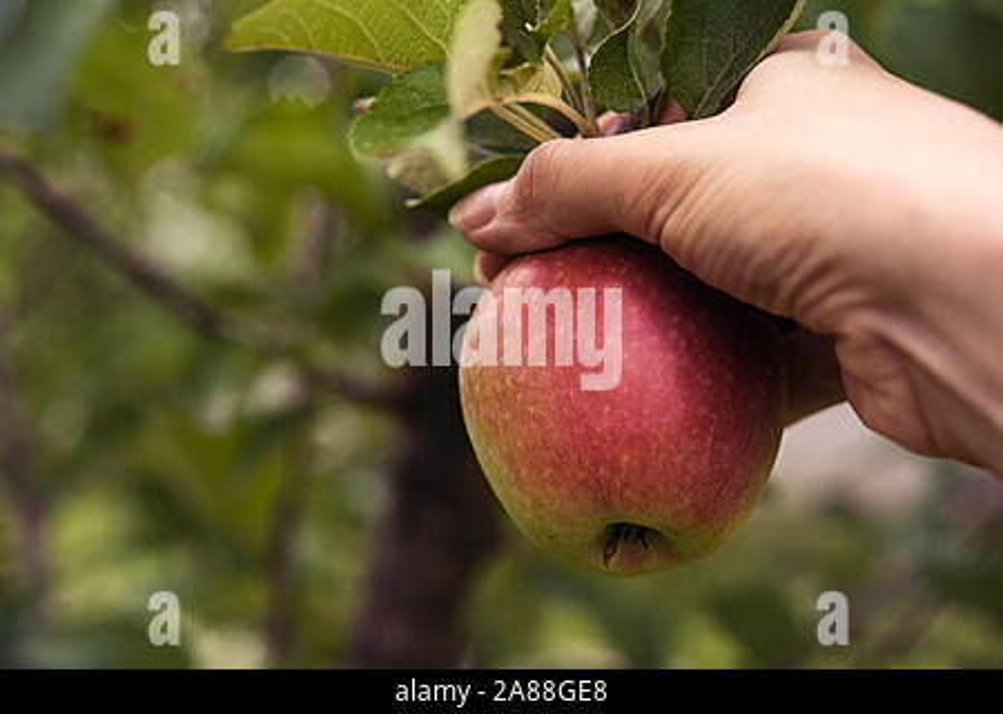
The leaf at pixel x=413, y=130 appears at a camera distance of 333 mm.
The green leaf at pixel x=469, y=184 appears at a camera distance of 391 mm.
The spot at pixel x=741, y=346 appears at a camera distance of 372 mm.
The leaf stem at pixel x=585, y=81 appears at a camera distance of 369 mm.
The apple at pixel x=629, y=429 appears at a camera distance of 358 mm.
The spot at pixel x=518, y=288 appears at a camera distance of 374 mm.
